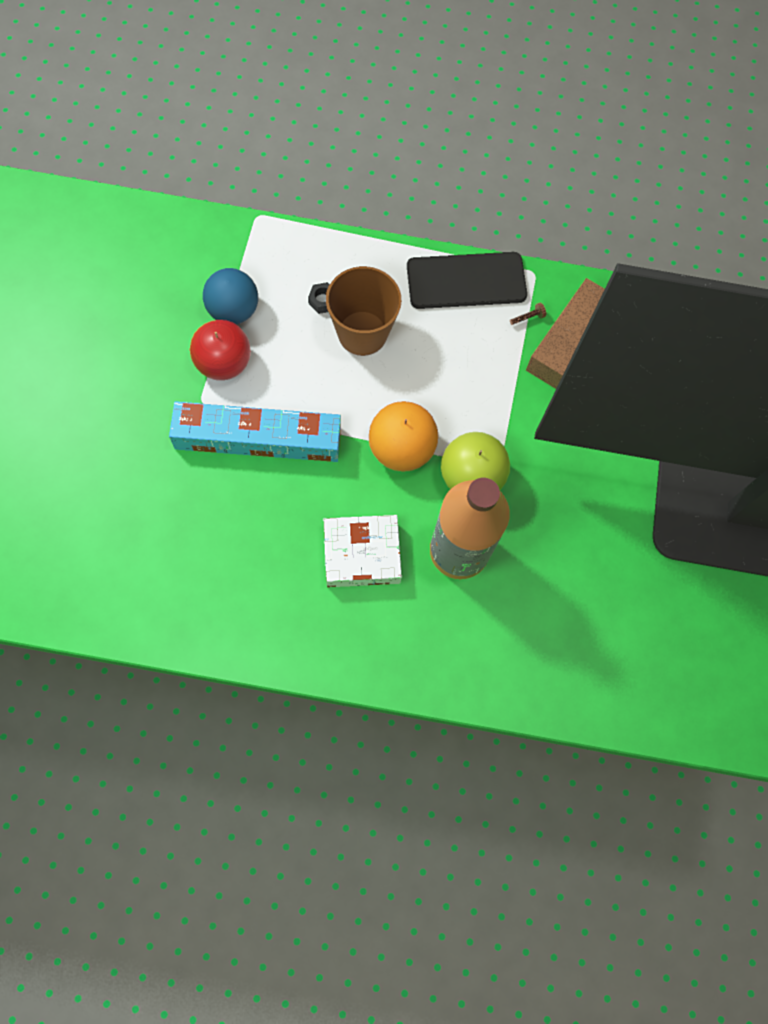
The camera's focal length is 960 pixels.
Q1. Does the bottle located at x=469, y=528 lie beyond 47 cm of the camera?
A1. yes

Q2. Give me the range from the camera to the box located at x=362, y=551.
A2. 106.9 cm

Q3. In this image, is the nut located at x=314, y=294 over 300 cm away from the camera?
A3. no

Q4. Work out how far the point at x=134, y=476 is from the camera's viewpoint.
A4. 111.7 cm

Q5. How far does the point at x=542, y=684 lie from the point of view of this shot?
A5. 106.1 cm

